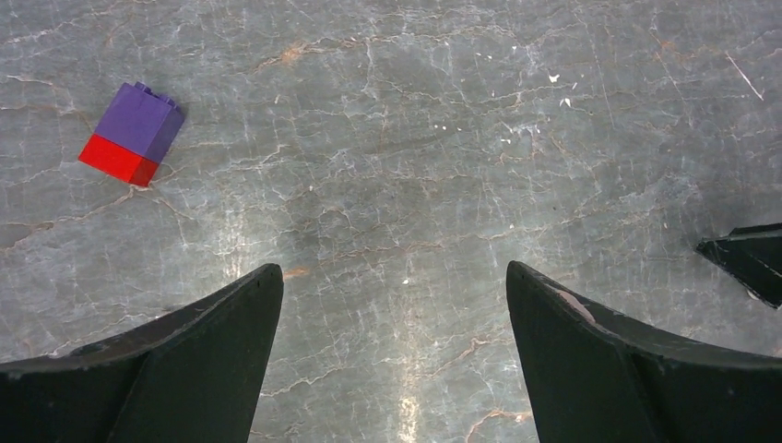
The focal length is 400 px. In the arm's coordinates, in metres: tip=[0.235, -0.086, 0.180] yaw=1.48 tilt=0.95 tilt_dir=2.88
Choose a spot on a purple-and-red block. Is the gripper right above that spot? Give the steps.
Purple-and-red block: at (142, 120)
Where the gripper would land: (344, 257)
Gap right in the image ≈ -0.133 m
Gap up in the image ≈ 0.090 m
Image right, in the arm's axes = (cos(yaw), sin(yaw)) = (cos(1.48), sin(1.48)) = (0.091, 0.996)
Image up, in the arm's axes = (-sin(yaw), cos(yaw)) = (-0.996, 0.091)
Move = gap right * image right + gap up * image up = -0.133 * (0.091, 0.996) + 0.090 * (-0.996, 0.091) = (-0.102, -0.124) m
Target = tip + move = (0.235, -0.086) + (-0.102, -0.124) = (0.133, -0.210) m
Distance to move = sqrt((-0.102)^2 + (-0.124)^2) = 0.161 m
Lined up (within 0.02 m)? 0.161 >= 0.02, so no
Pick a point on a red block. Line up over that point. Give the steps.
Red block: at (104, 154)
Where the gripper would land: (344, 257)
Gap right in the image ≈ -0.154 m
Gap up in the image ≈ 0.068 m
Image right, in the arm's axes = (cos(yaw), sin(yaw)) = (cos(1.48), sin(1.48)) = (0.091, 0.996)
Image up, in the arm's axes = (-sin(yaw), cos(yaw)) = (-0.996, 0.091)
Move = gap right * image right + gap up * image up = -0.154 * (0.091, 0.996) + 0.068 * (-0.996, 0.091) = (-0.082, -0.147) m
Target = tip + move = (0.235, -0.086) + (-0.082, -0.147) = (0.153, -0.233) m
Distance to move = sqrt((-0.082)^2 + (-0.147)^2) = 0.168 m
Lined up before moving (within 0.02 m)? 0.168 >= 0.02, so no
